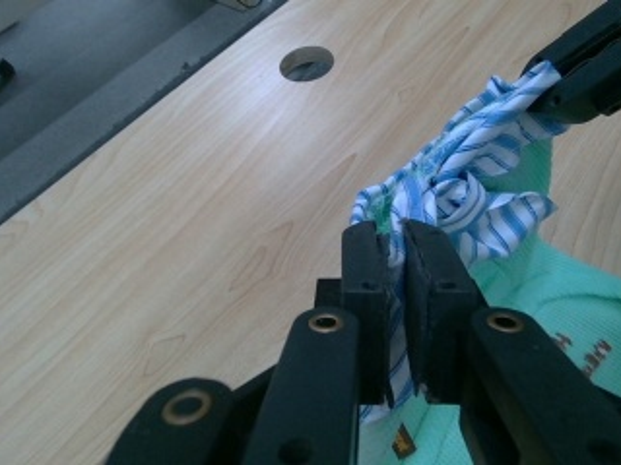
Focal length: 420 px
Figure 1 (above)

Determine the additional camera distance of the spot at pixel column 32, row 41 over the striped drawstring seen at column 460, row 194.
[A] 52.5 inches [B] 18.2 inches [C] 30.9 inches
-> [A]
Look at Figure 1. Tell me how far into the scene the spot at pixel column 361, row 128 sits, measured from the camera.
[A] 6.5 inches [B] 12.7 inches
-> [B]
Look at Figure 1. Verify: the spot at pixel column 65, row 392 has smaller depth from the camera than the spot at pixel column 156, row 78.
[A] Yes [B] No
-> [A]
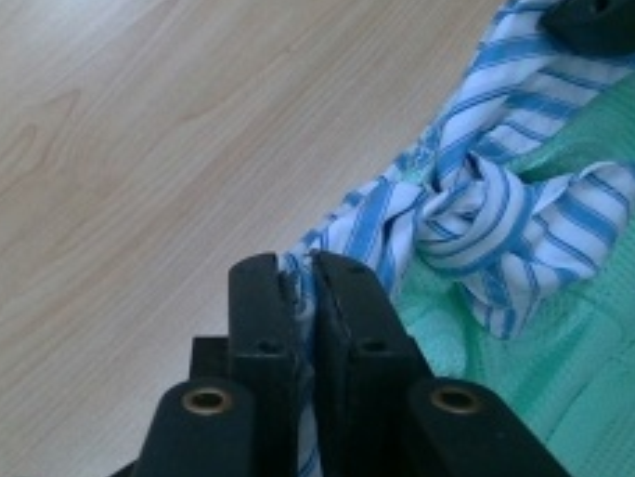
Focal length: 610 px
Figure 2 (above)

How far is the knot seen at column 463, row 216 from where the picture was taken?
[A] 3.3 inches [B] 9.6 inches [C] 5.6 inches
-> [C]
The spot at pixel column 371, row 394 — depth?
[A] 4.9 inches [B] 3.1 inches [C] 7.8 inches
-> [B]
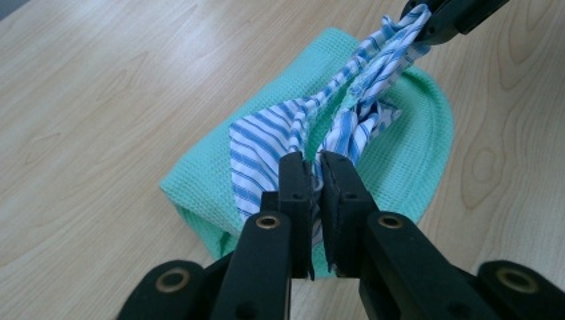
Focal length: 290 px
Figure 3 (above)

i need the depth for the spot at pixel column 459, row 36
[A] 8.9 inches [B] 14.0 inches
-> [A]
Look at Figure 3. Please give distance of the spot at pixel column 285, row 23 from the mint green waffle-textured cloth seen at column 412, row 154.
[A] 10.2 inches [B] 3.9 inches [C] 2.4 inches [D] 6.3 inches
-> [D]
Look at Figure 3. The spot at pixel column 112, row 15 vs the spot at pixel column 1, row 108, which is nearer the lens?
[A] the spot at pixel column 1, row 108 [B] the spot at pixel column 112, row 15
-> [A]
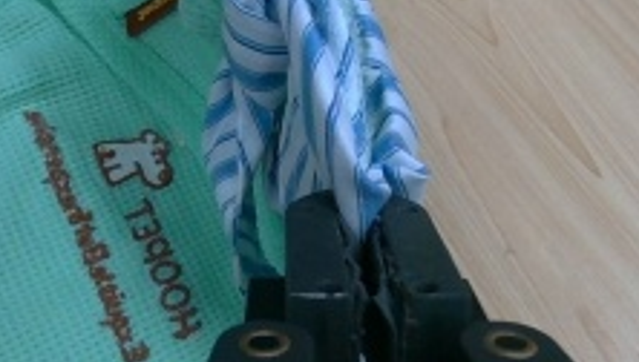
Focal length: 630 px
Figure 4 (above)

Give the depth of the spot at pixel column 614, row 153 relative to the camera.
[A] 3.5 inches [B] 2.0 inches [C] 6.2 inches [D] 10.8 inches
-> [D]
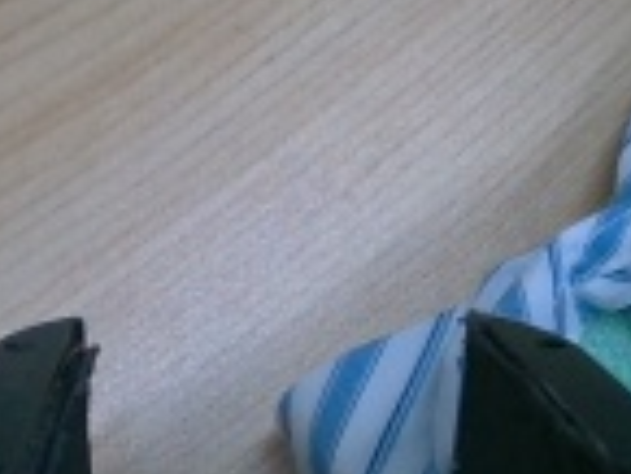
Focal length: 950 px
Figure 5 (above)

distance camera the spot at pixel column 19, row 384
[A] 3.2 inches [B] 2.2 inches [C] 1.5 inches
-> [A]
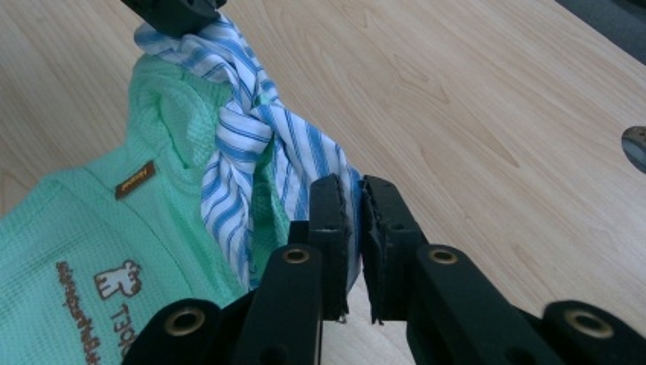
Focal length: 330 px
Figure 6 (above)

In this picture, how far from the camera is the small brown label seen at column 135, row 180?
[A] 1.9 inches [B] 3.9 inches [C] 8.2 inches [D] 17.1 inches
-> [C]
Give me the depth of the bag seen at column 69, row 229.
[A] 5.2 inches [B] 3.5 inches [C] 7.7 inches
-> [C]
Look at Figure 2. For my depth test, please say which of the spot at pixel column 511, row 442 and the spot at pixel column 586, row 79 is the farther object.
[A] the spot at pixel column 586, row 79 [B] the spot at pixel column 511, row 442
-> [A]
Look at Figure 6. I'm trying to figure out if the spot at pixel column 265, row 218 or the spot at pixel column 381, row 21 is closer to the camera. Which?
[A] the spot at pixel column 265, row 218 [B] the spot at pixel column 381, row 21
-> [A]
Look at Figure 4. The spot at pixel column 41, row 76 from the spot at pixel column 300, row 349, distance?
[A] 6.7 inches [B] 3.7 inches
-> [A]
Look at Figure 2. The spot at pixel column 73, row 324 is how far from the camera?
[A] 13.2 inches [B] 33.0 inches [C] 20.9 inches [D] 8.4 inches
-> [D]
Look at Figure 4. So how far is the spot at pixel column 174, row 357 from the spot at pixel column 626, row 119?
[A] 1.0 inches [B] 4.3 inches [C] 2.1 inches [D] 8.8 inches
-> [D]
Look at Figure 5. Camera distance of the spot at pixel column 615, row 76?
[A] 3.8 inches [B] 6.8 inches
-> [B]
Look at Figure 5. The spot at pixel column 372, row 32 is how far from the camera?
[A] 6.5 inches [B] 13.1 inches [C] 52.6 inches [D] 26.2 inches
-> [A]
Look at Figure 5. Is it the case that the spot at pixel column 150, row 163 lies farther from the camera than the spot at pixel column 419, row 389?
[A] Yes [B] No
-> [A]
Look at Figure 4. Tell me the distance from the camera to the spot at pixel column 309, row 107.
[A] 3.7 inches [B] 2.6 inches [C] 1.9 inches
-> [A]
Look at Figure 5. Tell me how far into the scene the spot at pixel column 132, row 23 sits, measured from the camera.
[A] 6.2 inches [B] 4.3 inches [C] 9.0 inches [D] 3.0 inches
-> [A]
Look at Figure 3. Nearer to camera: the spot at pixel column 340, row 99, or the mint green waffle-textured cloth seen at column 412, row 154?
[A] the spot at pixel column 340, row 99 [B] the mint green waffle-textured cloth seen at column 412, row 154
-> [A]
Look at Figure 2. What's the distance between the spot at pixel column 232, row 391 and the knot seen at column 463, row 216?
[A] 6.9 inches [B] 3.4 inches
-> [B]
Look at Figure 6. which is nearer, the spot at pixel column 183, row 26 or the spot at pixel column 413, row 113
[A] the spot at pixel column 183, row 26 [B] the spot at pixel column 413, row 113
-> [A]
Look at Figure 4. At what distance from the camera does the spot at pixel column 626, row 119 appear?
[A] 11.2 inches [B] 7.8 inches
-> [A]
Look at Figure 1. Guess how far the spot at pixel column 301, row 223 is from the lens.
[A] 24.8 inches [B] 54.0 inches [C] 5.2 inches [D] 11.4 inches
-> [D]
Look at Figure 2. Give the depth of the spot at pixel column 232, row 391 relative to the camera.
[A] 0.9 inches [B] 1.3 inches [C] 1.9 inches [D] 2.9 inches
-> [D]
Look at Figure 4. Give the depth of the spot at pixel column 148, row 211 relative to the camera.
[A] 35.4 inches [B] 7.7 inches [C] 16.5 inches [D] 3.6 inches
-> [B]
